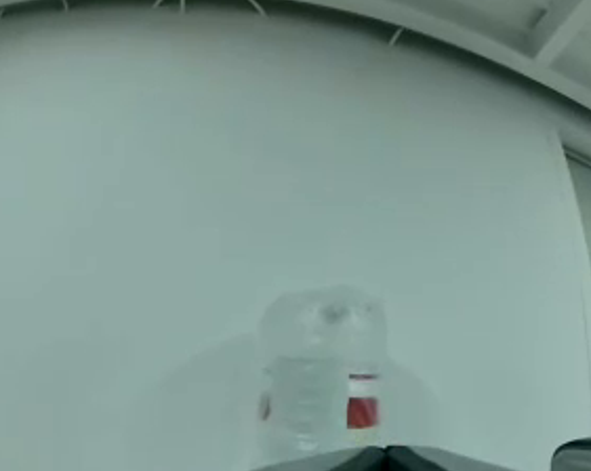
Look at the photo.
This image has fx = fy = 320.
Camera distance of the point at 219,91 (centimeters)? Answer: 131.6 centimeters.
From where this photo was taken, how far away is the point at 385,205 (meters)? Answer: 1.065 meters.
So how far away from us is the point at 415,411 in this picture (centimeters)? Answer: 73.3 centimeters.
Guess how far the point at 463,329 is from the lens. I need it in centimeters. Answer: 85.0 centimeters.
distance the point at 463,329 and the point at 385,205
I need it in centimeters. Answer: 49.5 centimeters.
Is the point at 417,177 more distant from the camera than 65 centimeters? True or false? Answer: True.
